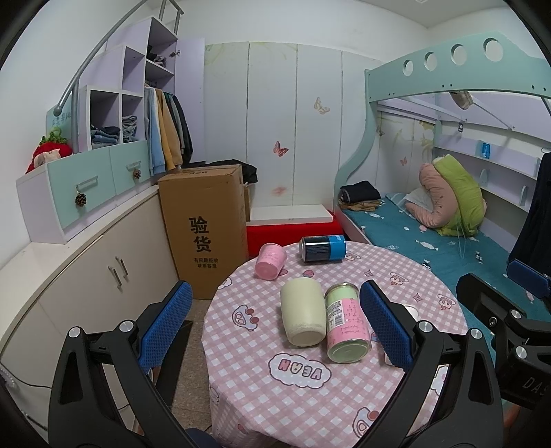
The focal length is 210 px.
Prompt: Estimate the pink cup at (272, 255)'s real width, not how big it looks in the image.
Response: approximately 6.1 centimeters

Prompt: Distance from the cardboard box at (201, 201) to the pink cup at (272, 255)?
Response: approximately 71.9 centimeters

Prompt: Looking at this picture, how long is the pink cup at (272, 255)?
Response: approximately 8.8 centimeters

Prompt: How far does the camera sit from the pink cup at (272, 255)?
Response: approximately 47.7 centimeters

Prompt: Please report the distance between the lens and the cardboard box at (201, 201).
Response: approximately 106.0 centimeters

